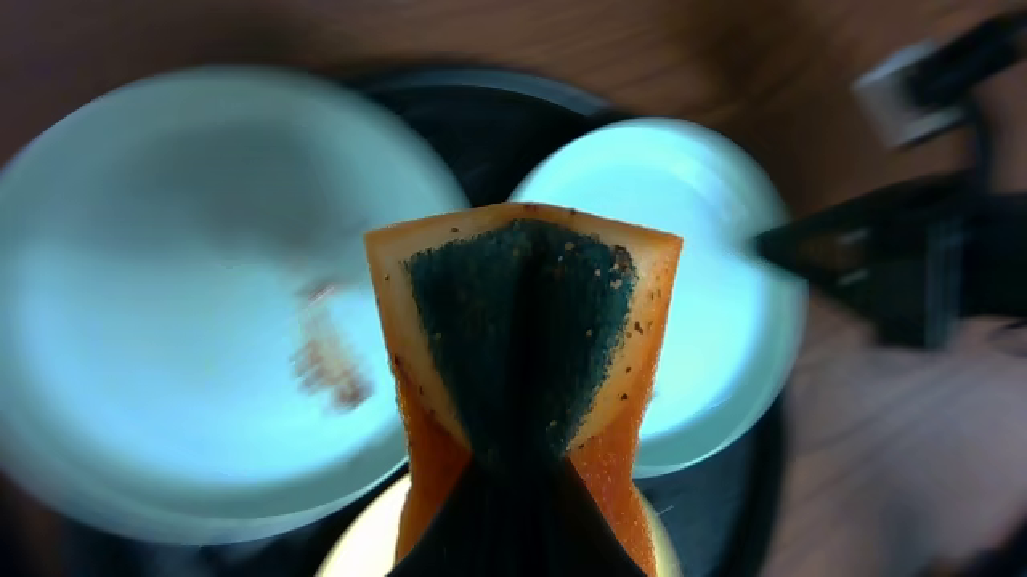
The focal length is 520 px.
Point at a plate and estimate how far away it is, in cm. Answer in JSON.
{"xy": [650, 173], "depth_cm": 30.1}
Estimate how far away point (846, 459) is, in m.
0.36
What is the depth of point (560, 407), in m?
0.08
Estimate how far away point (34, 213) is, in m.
0.18
